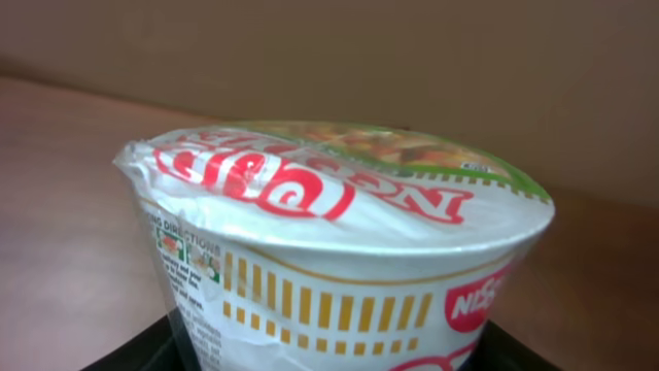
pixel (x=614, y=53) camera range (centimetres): 29.5
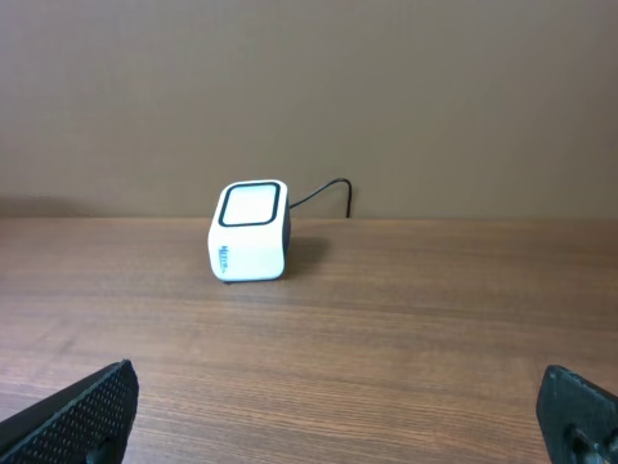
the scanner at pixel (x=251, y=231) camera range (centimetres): 49.2
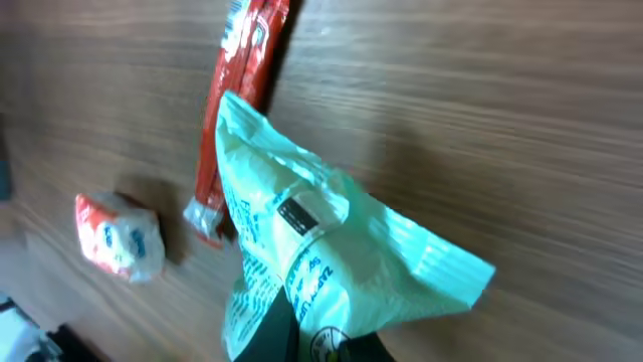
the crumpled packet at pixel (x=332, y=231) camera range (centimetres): 7.8
